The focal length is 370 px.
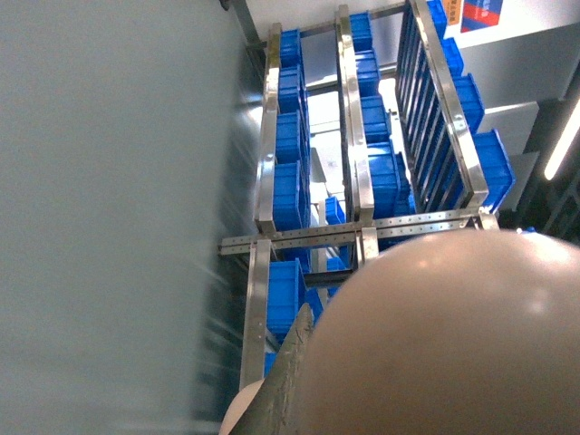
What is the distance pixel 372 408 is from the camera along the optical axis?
2.43 inches

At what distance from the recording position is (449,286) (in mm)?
66

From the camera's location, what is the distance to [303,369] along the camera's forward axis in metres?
0.079

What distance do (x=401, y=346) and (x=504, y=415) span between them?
0.018 meters

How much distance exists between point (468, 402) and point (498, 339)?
0.037 ft

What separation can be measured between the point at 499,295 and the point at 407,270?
0.017 meters

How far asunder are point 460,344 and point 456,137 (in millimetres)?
2092

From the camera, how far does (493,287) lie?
0.064 meters

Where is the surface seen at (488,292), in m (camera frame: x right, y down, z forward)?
(0.033, 0.012, 0.063)

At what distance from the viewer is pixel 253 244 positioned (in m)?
2.022

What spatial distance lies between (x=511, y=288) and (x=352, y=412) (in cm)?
3.5

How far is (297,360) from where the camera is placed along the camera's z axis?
3.52 inches

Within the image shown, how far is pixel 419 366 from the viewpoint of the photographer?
6.1 centimetres

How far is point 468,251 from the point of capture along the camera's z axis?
0.070 meters

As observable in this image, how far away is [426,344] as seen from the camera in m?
0.062

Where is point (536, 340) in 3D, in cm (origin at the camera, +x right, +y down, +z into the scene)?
(3.8, 1.9, 5.8)

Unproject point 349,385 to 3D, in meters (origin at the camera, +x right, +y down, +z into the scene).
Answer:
(0.009, 0.029, 0.066)
